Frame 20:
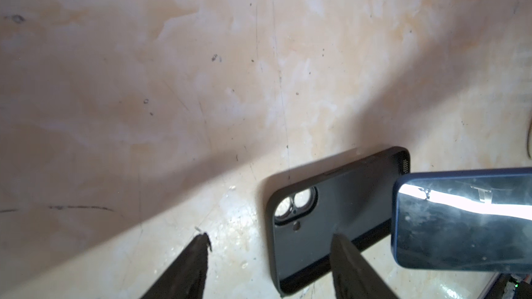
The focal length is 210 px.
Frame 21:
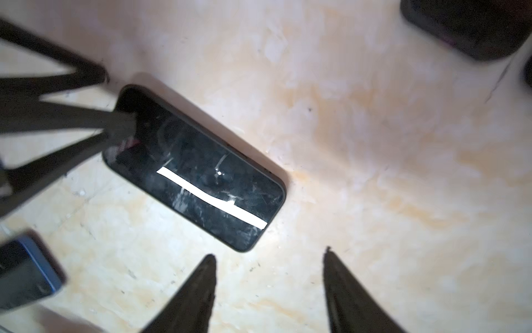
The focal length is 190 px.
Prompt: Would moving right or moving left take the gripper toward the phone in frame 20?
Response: Right

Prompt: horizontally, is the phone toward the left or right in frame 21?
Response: Left

